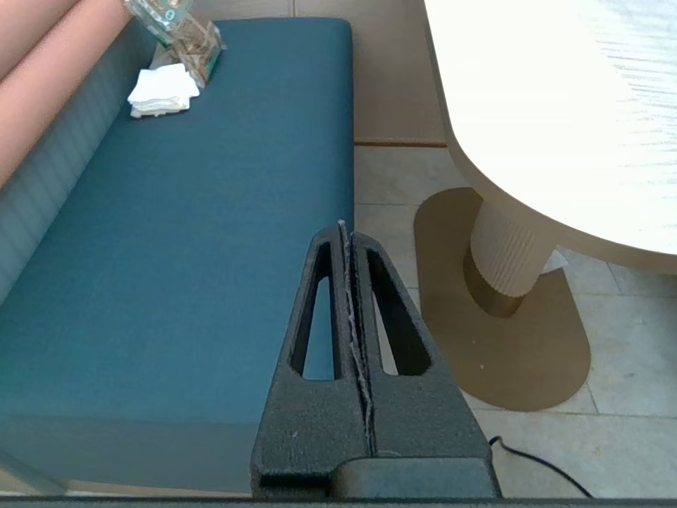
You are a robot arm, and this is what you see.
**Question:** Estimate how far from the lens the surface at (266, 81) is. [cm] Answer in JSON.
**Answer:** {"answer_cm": 108.0}

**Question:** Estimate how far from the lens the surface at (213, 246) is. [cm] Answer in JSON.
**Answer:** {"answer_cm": 73.1}

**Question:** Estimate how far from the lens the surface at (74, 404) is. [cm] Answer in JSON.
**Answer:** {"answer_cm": 56.6}

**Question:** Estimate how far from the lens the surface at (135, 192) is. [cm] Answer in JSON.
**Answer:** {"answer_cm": 81.4}

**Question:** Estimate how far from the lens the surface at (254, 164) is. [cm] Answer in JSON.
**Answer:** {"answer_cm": 86.8}

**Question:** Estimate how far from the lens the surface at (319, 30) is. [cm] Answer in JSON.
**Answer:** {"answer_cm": 126.3}

